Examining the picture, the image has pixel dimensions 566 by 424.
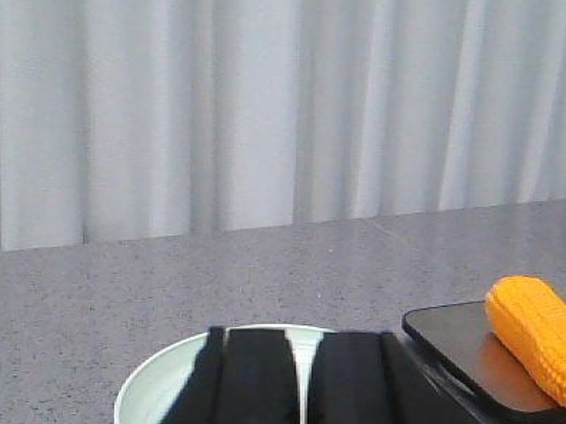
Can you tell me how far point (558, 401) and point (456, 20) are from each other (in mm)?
539

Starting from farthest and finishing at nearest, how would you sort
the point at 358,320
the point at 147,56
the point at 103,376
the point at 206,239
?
the point at 206,239 → the point at 147,56 → the point at 358,320 → the point at 103,376

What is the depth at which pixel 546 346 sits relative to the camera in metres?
0.432

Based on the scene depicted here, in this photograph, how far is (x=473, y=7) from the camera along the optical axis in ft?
2.779

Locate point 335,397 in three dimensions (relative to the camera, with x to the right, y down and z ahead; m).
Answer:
(0.007, 0.026, 0.097)

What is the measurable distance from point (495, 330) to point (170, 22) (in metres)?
0.442

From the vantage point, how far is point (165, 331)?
1.854 ft

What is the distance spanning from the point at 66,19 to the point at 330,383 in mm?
670

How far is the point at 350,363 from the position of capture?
0.348ft

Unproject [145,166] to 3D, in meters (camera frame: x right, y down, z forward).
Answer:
(-0.149, -0.049, 0.764)

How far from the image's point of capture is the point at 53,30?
690mm

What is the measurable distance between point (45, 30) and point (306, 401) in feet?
2.157

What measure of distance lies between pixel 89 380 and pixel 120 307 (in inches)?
4.67

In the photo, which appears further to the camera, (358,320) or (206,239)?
(206,239)

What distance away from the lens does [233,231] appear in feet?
2.663

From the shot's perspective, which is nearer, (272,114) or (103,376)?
(103,376)

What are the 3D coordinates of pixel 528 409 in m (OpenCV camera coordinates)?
(0.145, 0.117, 0.411)

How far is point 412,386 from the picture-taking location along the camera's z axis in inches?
3.74

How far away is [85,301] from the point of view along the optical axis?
616 mm

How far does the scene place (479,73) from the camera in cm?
86.7

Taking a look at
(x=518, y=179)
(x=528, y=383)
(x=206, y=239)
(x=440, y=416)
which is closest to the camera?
(x=440, y=416)

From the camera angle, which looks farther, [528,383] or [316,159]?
[316,159]
